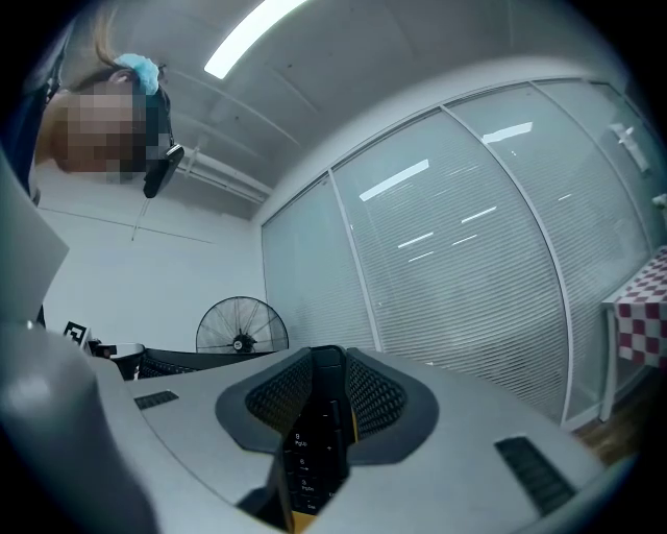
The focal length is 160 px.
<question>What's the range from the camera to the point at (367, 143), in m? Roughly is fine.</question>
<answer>1.07 meters</answer>
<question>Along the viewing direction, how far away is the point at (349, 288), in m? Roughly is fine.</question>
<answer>1.04 meters</answer>
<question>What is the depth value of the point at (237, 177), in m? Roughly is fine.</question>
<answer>1.42 meters</answer>
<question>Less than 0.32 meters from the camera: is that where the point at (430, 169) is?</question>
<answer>No</answer>
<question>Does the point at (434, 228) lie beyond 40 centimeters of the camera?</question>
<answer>Yes</answer>
